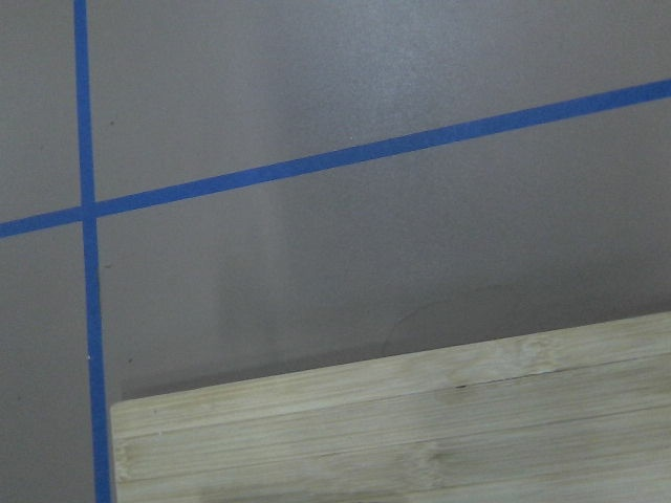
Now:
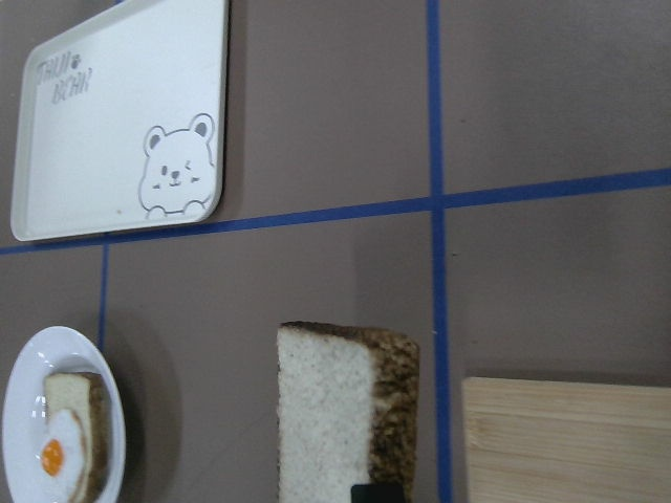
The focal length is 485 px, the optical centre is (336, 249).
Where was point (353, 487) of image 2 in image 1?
out of view
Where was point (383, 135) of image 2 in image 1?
[30, 144]
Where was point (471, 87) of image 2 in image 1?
[118, 91]
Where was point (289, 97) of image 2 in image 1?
out of view
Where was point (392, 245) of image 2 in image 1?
[42, 265]
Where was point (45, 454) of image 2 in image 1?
out of view
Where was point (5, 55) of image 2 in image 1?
out of view
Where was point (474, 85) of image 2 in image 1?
[121, 88]
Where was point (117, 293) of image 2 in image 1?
out of view
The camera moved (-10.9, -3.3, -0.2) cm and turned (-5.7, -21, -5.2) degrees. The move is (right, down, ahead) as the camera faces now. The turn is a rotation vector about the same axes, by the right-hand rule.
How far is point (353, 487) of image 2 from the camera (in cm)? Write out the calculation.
In image 1: out of view, so can't triangulate
Depth ≈ 15.2 cm
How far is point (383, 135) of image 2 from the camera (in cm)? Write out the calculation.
In image 1: (30, 144)
Lens distortion: small
With the camera's turn undone = (30, 144) rotated by (5.7, 21, 5.2) degrees = (246, 93)
Shift in x = 246 - 383 = -137 px
Pixels from centre = 246 - 336 = -90 px
Depth = (focal length × move right - pixels from centre × move ahead) / shift = (485 × (-10.9) - (-90) × (-0.2)) / (-137) = (-5286.5 - 18) / (-137) = -5304.5 / (-137) = 38.7 cm
